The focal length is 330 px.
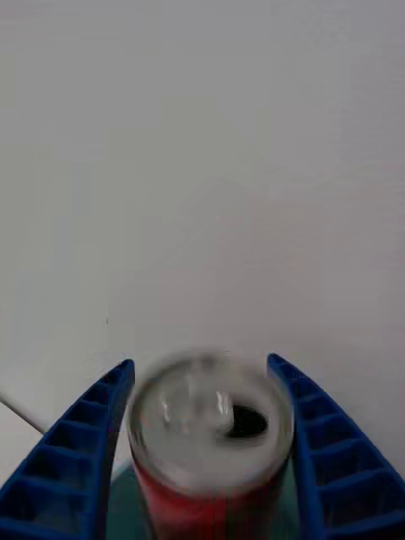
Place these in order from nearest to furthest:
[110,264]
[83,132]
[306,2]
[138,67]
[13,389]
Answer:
[306,2] → [138,67] → [83,132] → [110,264] → [13,389]

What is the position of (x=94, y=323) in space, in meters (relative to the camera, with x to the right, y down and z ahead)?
(-0.111, 0.055, 0.354)

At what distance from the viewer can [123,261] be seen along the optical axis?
290 millimetres

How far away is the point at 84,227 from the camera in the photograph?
30.3 cm

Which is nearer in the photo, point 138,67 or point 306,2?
point 306,2

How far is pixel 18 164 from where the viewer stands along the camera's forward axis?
0.324 m

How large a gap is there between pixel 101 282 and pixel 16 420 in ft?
1.382

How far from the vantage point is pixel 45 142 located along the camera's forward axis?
0.940ft

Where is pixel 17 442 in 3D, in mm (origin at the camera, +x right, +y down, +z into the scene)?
(-293, 274, 528)

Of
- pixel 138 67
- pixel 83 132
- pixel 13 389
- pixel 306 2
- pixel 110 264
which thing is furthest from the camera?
pixel 13 389

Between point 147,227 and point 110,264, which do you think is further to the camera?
point 110,264

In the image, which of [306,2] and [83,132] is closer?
[306,2]

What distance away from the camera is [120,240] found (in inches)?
11.10

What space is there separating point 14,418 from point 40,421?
54mm

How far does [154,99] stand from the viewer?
0.704 feet

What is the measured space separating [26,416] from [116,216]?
1.625 ft

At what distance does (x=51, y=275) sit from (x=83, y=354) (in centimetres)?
10.3

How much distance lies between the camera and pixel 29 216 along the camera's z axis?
1.139 ft

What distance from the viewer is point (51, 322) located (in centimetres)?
41.0

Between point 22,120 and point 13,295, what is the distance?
24.6 cm

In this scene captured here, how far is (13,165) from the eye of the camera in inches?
12.94

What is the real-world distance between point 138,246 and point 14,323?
31.7cm

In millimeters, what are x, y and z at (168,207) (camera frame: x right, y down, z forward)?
(-22, -48, 242)
